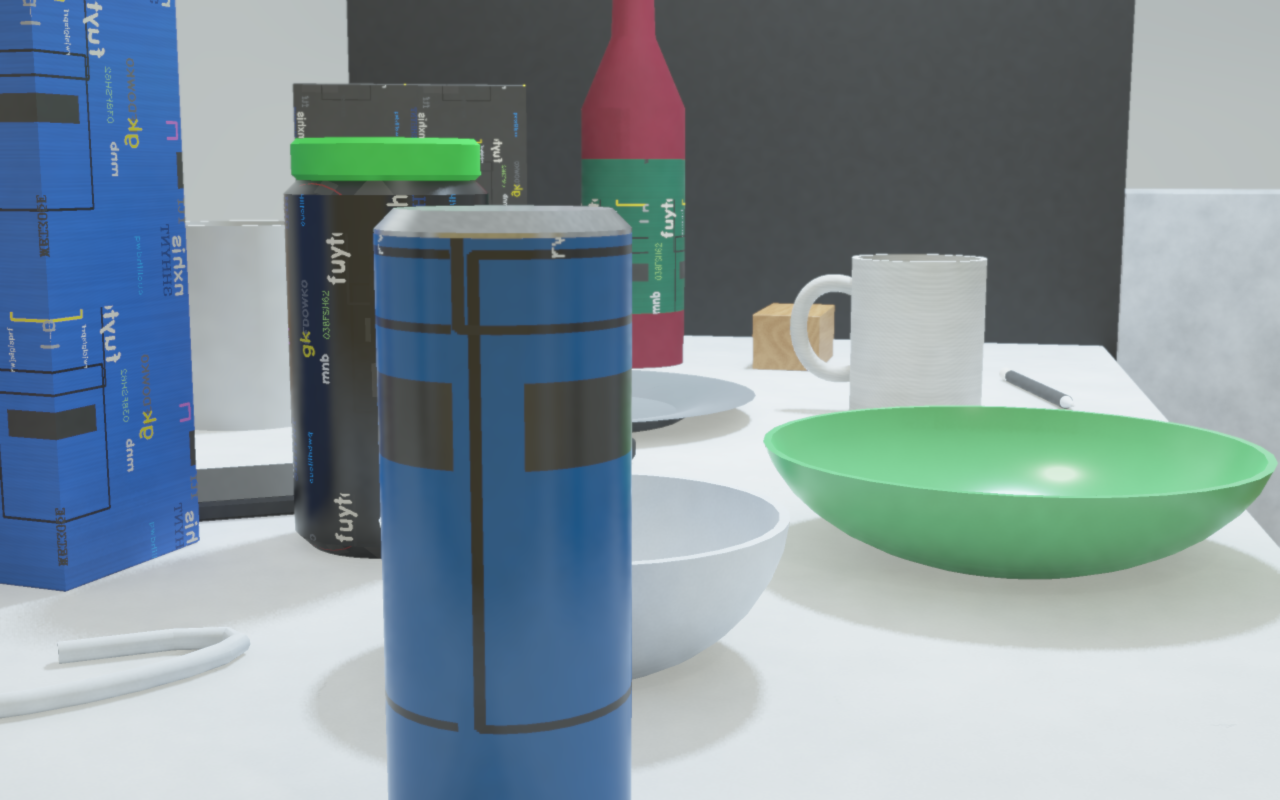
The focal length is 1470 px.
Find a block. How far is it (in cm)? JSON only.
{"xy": [778, 341], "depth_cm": 105.6}
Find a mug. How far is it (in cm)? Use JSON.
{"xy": [905, 330], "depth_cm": 82.8}
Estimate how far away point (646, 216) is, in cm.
105.1
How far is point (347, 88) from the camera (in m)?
1.015
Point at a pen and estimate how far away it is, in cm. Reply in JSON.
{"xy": [1037, 388], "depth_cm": 93.1}
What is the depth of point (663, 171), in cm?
105.2
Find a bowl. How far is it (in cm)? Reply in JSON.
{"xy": [1021, 468], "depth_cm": 62.3}
